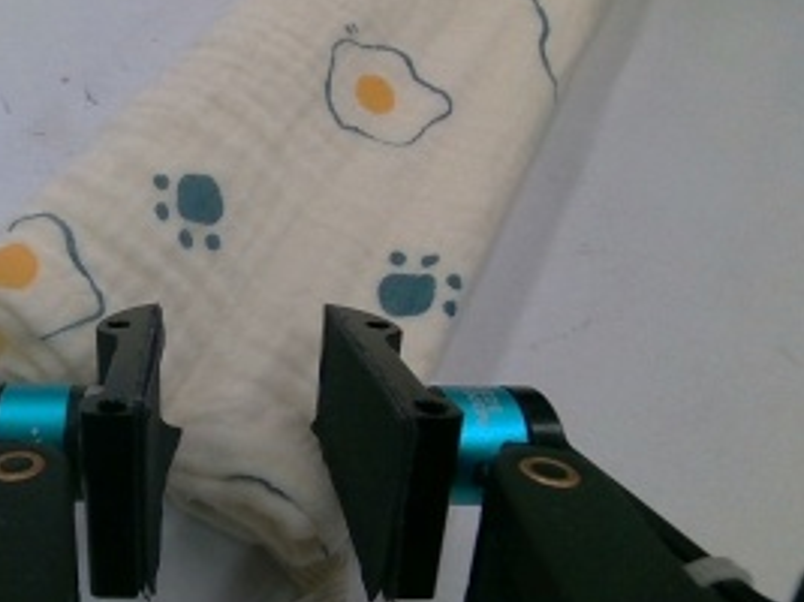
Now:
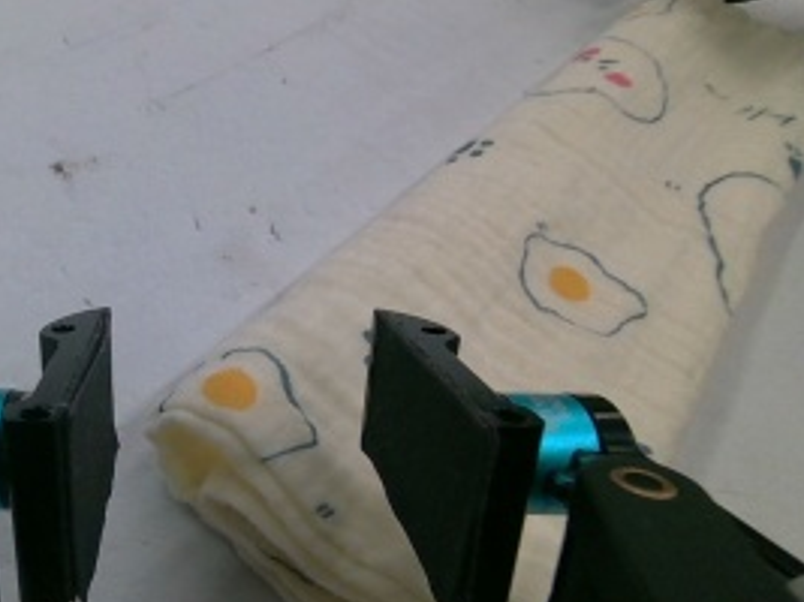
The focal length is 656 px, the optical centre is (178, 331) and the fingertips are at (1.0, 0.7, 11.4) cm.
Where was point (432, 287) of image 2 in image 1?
[231, 114]
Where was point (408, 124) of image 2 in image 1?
out of view
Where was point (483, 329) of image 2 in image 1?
[285, 153]
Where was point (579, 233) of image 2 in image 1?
[392, 31]
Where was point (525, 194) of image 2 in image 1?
out of view
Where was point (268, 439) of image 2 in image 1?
[49, 317]
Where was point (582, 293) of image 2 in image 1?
[387, 104]
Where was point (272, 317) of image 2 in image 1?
[61, 176]
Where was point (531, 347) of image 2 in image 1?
[331, 172]
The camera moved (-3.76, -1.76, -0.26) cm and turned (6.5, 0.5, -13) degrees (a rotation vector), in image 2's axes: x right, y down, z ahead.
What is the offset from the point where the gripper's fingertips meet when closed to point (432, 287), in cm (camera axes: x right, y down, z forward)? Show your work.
In image 1: (231, 114)
Lens distortion: small
Without the rotation = (231, 114) rotated by (-6.5, -0.5, 13) degrees = (262, 210)
Parallax in x = 262 - 432 = -170 px
Pixels from centre = 262 - 178 = 84 px
Depth = (focal length · move right - pixels from centre · move ahead) / parallax = (656 · (-3.76) - 84 · (-0.26)) / (-170) = (-2466.56 - (-21.84)) / (-170) = -2444.72 / (-170) = 14.4 cm
Right of the camera = (x - centre x) · depth / focal length = (432 - 178) · 14.4 / 656 = 5.6 cm
Down from the camera = (y - centre y) · depth / focal length = (287 - 331) · 14.4 / 656 = -1.0 cm
From the fingertips = (right, down, depth) - fingertips = (5.6, -1.0, 14.4) - (1.0, 0.7, 11.4) = (4.6, -1.7, 3.0) cm
Between the fingers? no
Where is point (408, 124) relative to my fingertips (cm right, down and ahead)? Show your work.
In image 1: out of view, so can't triangulate
Depth ≈ 21.1 cm
Right of the camera = (x - centre x) · depth / focal length = (408 - 178) · 21.1 / 656 = 7.4 cm
Down from the camera = (y - centre y) · depth / focal length = (124 - 331) · 21.1 / 656 = -6.7 cm
From the fingertips = (right, down, depth) - fingertips = (7.4, -6.7, 21.1) - (1.0, 0.7, 11.4) = (6.4, -7.4, 9.7) cm
Between the fingers? no
